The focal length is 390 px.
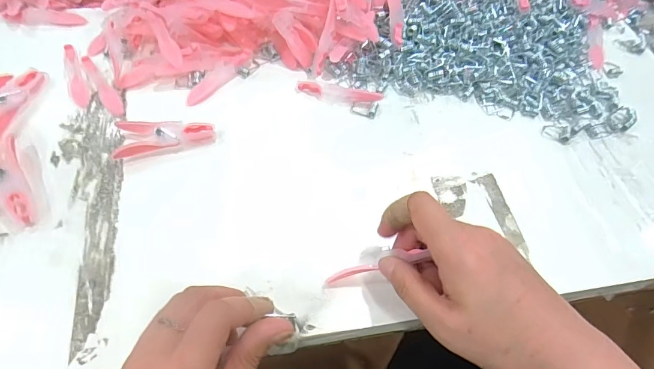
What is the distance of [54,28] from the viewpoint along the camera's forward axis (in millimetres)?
392

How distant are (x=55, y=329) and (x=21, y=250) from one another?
0.066 metres

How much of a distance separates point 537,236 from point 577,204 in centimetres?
4.9

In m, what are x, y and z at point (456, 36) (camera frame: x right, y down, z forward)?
(0.129, -0.147, 0.392)

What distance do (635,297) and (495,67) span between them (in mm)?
1032

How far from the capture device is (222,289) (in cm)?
22.4

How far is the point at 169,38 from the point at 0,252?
214 mm

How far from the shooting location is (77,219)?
11.23 inches

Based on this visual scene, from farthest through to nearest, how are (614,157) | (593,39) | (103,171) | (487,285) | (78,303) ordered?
(593,39), (614,157), (103,171), (78,303), (487,285)

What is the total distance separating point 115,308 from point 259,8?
27.5cm

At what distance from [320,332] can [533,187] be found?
0.213m

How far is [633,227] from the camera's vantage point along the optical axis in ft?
1.030

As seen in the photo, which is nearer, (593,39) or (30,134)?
(30,134)

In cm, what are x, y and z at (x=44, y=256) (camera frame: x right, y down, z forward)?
(-19.5, 5.0, 27.0)

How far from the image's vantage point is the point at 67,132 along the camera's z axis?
0.326 m

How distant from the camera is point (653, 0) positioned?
0.522 m

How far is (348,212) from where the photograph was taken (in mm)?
309

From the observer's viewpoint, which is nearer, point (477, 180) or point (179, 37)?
point (477, 180)

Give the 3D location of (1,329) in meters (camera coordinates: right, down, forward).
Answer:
(-0.203, 0.090, 0.245)

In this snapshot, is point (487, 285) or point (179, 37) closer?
point (487, 285)

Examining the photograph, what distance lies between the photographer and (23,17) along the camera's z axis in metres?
0.386

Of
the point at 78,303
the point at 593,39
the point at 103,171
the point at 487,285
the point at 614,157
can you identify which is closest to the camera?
the point at 487,285

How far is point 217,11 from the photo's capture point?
361 millimetres
